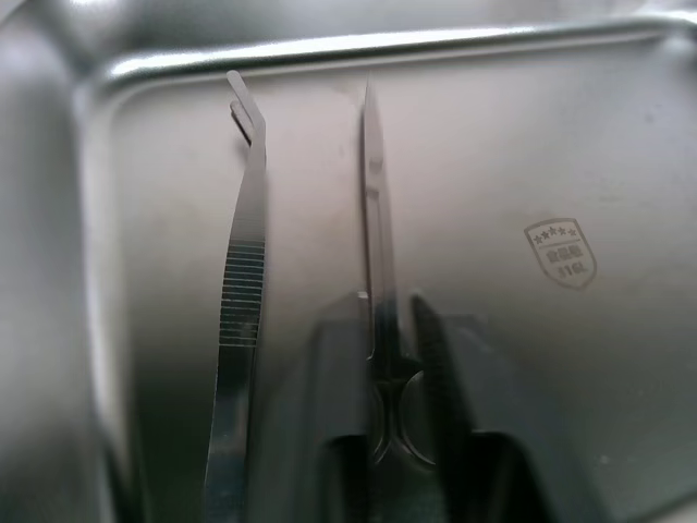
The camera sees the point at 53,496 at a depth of 8.3 cm.
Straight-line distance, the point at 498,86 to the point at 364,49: 5.0 cm.
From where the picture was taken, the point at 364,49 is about 14.7 cm away.
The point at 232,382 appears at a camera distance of 9.3 cm.
